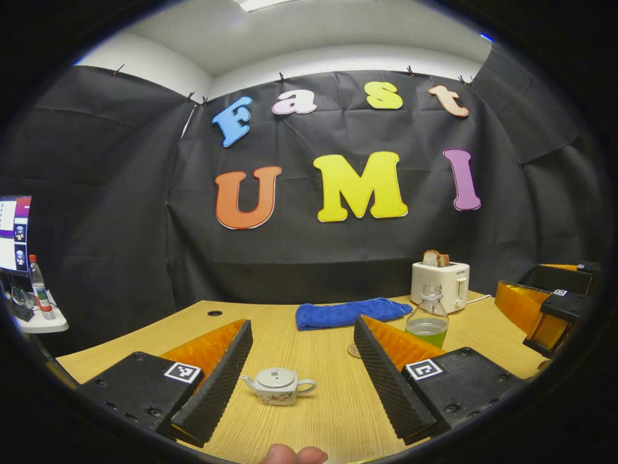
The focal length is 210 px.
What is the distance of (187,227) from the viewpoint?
0.814m

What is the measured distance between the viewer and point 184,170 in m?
0.863

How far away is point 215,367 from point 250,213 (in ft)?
2.500

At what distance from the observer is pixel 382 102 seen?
0.726 meters

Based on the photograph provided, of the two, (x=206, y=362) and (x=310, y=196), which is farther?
(x=310, y=196)

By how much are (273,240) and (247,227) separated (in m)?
0.129

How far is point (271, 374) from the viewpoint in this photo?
206mm

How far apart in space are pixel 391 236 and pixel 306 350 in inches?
19.94

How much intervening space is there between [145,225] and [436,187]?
1.231 meters

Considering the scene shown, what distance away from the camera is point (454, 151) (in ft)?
2.077

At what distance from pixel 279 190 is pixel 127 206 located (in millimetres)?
690

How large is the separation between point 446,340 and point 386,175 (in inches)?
25.23

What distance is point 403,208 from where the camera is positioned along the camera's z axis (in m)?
0.683

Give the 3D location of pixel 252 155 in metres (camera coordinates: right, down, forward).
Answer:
(-0.253, -0.396, 0.845)

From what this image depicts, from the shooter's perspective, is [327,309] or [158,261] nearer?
[327,309]

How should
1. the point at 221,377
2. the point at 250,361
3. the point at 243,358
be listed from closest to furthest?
the point at 221,377 → the point at 243,358 → the point at 250,361

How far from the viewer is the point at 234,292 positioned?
75.9 centimetres

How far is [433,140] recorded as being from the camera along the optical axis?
2.192 feet

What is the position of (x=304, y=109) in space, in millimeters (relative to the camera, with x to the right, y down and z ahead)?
(-14, -672, 820)

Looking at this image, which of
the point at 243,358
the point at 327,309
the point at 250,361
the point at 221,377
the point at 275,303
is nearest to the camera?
the point at 221,377

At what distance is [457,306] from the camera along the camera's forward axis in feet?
1.400

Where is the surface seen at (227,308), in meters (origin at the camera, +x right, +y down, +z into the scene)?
(-0.294, 0.315, 0.651)

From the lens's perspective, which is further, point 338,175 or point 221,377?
point 338,175
